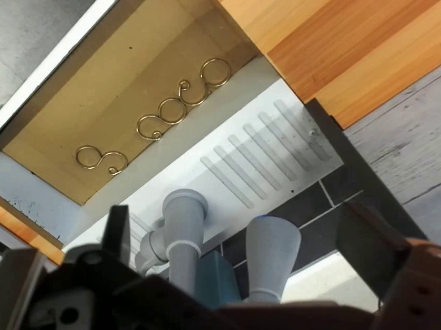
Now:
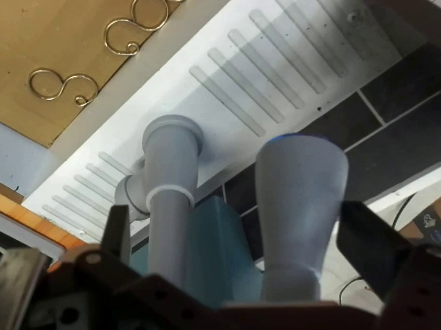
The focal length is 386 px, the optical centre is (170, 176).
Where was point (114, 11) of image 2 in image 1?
[146, 109]
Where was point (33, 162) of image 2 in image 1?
[70, 216]
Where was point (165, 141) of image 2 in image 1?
[180, 208]
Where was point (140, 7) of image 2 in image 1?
[165, 108]
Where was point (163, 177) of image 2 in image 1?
[179, 234]
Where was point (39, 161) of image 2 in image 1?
[75, 216]
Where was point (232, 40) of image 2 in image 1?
[230, 141]
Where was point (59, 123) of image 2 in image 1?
[94, 186]
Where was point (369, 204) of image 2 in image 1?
[320, 260]
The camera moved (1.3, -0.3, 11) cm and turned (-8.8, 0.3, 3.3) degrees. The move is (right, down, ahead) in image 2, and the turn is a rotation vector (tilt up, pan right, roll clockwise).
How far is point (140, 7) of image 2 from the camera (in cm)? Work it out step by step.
In image 1: (165, 108)
Lens distortion: small
With the camera's turn undone = (165, 108) rotated by (8.8, -0.3, -3.3) degrees = (157, 45)
Shift in y = 45 − 7 = 38 px
Pixels from centre = 45 − 176 = -131 px
Depth = (focal length × move down − pixels from centre × move ahead) ÷ shift = (386 × (-0.3) − (-131) × 11) ÷ 38 = (-115.8 − (-1441)) ÷ 38 = 1325.2 ÷ 38 = 34.9 cm
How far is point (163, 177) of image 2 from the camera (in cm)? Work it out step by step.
In image 1: (179, 234)
Lens distortion: small
With the camera's turn undone = (179, 234) rotated by (8.8, -0.3, -3.3) degrees = (178, 174)
Shift in x = 178 − 163 = 15 px
Pixels from centre = 178 − 170 = 8 px
Depth = (focal length × move right − pixels from centre × move ahead) ÷ shift = (386 × 1.3 − 8 × 11) ÷ 15 = (501.8 − 88) ÷ 15 = 413.8 ÷ 15 = 27.6 cm
